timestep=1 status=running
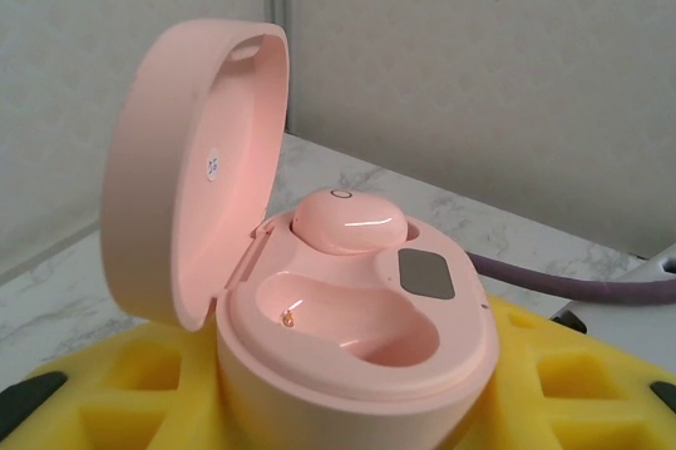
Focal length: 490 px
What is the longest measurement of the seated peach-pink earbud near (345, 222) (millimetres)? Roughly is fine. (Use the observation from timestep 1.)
21 mm

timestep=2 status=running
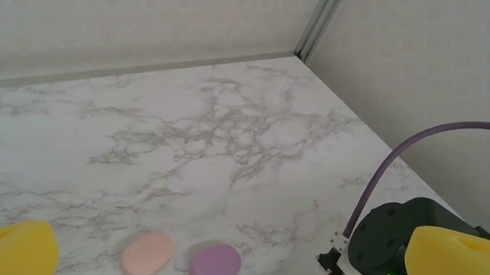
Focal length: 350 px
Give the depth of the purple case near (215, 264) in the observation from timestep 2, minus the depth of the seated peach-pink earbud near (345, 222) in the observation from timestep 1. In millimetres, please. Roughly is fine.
300 mm

